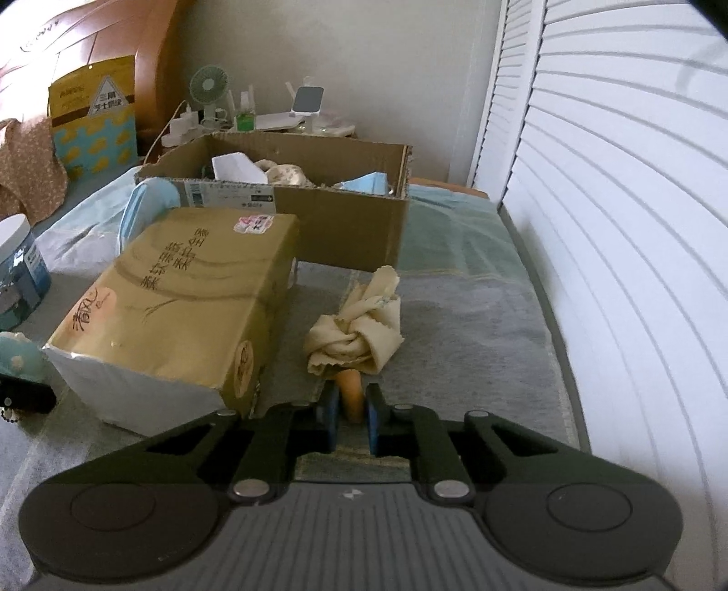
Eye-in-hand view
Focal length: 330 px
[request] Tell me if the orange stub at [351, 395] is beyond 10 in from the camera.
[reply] No
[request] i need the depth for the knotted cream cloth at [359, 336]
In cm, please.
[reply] 17.5
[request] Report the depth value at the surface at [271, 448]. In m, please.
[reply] 0.070
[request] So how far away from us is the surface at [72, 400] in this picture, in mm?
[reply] 147
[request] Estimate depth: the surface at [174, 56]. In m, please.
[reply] 0.641
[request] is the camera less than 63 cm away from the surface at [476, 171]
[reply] No
